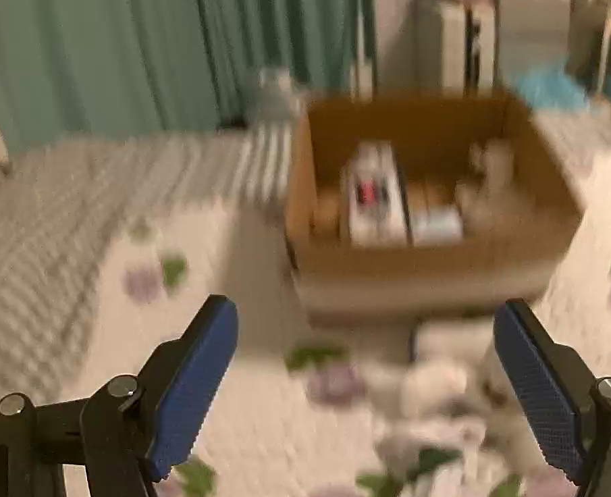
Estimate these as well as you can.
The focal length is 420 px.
| the point at (196, 95) camera range | 72.5in |
| farther from lens, the point at (139, 55) or the point at (601, 268) | the point at (139, 55) |
| the point at (293, 442) camera depth | 10.6in |
| depth to the point at (472, 326) | 11.2in |
| the point at (235, 163) range from camera | 20.0in |
